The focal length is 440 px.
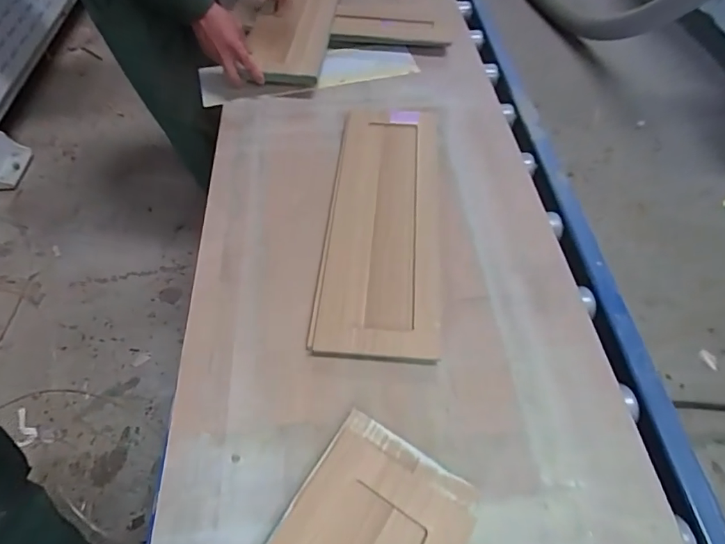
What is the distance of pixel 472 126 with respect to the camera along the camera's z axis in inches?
36.81

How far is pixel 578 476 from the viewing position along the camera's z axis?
0.538 metres

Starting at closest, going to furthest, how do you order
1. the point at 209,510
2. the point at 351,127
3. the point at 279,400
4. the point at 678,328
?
the point at 209,510 → the point at 279,400 → the point at 351,127 → the point at 678,328

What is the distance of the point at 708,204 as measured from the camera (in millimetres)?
1647

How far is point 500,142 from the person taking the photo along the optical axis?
91.2cm

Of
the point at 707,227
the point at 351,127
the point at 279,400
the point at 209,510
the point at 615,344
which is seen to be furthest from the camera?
the point at 707,227

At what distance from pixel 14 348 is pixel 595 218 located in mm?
1999

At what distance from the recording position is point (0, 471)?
1.918 feet

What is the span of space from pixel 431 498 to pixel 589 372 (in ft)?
0.957

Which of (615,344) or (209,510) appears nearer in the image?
(209,510)

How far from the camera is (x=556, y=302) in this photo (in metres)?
0.690

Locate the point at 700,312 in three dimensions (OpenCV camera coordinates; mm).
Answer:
(1061, 126, 1368)

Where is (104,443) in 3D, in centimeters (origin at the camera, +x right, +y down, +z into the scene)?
(-67.5, 44.9, 113.9)

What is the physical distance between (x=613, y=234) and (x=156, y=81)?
158.2 centimetres

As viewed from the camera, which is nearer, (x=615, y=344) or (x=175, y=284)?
(x=615, y=344)

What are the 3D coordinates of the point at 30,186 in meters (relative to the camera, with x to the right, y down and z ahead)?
(-1.260, -0.327, 1.655)

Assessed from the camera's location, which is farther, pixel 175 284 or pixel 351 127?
pixel 175 284

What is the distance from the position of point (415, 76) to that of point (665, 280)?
3.613 feet

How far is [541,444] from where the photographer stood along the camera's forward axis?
0.559 metres

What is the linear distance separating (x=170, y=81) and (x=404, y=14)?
2.047 ft

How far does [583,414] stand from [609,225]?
1.281m

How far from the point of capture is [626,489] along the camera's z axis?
1.729 feet

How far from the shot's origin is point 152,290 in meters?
1.407
